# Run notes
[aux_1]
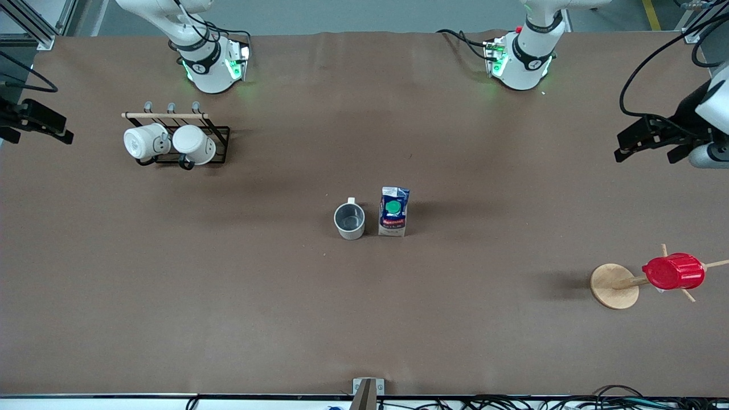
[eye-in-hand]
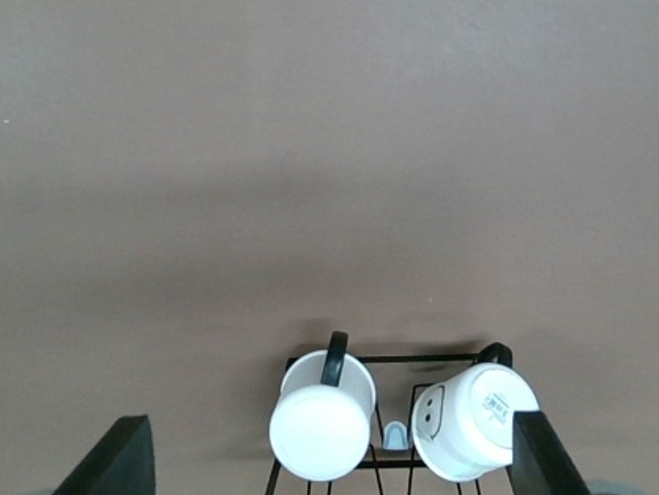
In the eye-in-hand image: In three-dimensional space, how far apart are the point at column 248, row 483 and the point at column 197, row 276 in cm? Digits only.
25.0
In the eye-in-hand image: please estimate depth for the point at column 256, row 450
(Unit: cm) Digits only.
71.5
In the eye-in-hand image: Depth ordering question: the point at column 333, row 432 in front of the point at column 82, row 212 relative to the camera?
yes
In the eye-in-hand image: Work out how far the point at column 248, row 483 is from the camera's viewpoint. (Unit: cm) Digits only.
72.6
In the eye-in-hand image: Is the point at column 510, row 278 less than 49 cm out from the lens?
no
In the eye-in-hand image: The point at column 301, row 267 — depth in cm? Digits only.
65.6
